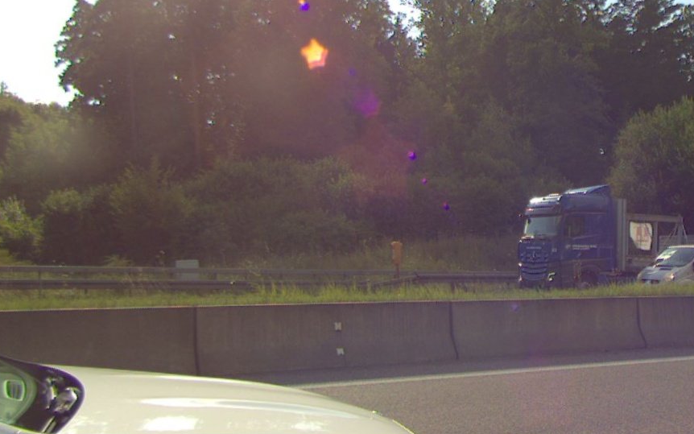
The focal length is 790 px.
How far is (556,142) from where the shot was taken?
74901 mm

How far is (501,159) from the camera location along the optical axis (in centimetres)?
6002

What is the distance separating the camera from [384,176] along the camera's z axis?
4778cm

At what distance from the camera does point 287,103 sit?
7879cm

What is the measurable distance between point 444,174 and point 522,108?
3096 centimetres

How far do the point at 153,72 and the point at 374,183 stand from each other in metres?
43.4

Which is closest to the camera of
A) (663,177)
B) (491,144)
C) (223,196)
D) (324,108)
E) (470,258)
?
(470,258)

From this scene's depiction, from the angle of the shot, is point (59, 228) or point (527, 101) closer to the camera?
point (59, 228)

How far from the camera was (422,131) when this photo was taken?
62.3 meters

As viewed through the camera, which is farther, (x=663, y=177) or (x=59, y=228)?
(x=59, y=228)

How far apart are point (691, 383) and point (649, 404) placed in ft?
4.96

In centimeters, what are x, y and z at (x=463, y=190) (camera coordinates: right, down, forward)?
(713, -158, 4801)

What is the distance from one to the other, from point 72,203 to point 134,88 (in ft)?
130

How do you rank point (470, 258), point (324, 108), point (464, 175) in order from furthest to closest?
point (324, 108)
point (464, 175)
point (470, 258)

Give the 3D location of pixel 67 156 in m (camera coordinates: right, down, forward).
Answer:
(-26.05, -5.44, 81.57)

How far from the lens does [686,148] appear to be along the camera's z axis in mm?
40755

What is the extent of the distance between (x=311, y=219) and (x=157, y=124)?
4552cm

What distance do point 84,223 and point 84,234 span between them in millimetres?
764

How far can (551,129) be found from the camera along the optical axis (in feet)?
252

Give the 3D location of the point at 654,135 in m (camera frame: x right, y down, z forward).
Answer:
(17.05, -4.41, 42.15)

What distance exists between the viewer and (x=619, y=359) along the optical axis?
1034 centimetres

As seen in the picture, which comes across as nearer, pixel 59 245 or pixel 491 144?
pixel 59 245

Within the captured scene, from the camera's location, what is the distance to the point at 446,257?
38596 millimetres
